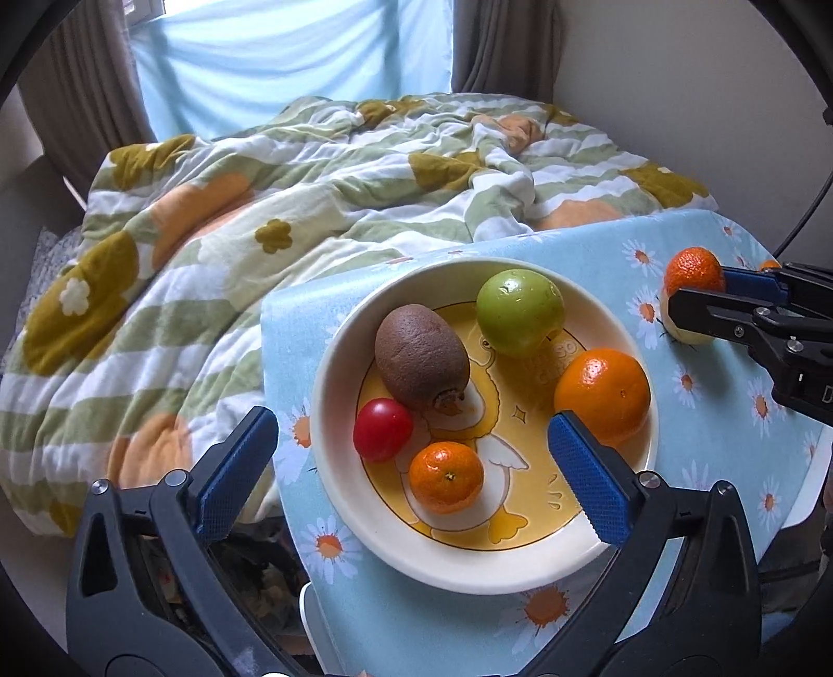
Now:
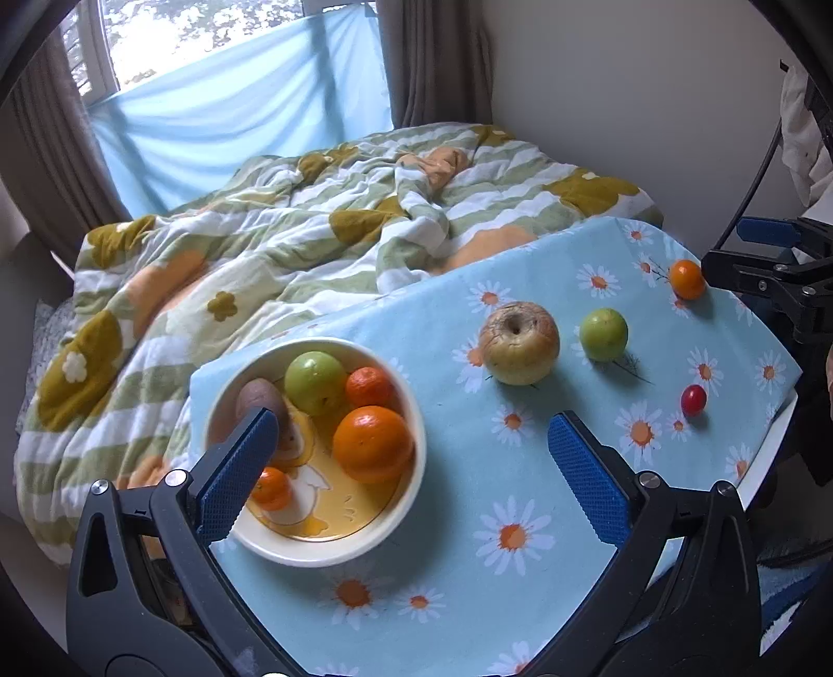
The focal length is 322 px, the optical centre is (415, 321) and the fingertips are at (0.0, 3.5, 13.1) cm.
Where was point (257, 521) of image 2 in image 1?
[408, 527]
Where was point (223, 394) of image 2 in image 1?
[349, 323]
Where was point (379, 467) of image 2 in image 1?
[633, 425]
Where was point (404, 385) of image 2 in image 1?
[620, 326]
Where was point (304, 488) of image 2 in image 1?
[491, 469]
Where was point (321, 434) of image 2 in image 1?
[509, 388]
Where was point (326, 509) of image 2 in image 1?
[523, 497]
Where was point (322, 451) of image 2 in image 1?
[511, 413]
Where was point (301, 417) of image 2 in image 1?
[474, 367]
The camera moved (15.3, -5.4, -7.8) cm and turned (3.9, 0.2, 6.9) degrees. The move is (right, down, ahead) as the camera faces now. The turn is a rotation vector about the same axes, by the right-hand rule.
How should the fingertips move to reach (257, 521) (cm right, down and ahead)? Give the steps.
Same point in image 1: (408, 527)
Lens distortion: too large to triangulate
Depth by eye ≈ 22.0 cm
Right of the camera ≈ -14.1 cm
Down from the camera ≈ 17.9 cm
From the fingertips = (right, down, depth) − fingertips = (-14.1, 17.9, 22.0) − (0.0, 3.5, 13.1) = (-14.1, 14.4, 8.9) cm
Would closing now pinch that exact spot? no
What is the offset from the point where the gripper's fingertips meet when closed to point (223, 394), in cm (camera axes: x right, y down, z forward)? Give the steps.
Same point in image 1: (349, 323)
Lens distortion: too large to triangulate
Depth by eye ≈ 27.1 cm
Right of the camera ≈ -19.0 cm
Down from the camera ≈ 7.3 cm
From the fingertips = (right, down, depth) − fingertips = (-19.0, 7.3, 27.1) − (0.0, 3.5, 13.1) = (-19.0, 3.8, 14.0) cm
Would closing now pinch that exact spot? no
